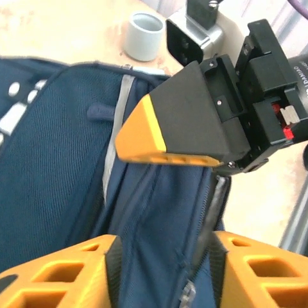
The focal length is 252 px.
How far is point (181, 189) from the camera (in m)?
0.163
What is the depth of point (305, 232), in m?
0.406
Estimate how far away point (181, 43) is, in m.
0.167
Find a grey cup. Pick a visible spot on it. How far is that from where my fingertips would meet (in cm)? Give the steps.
Where the fingertips would meet: pixel (166, 247), depth ≈ 9.3 cm
Grey cup: pixel (146, 35), depth ≈ 48.7 cm
Ahead = object depth - fingertip depth = 48.7 - 9.3 = 39.4 cm
Right of the fingertips ≈ -3.2 cm
Down from the fingertips ≈ -26.5 cm
Distance = sqrt(ahead^2 + right^2 + down^2) = sqrt(39.4^2 + (-3.2)^2 + (-26.5)^2) = 47.6 cm
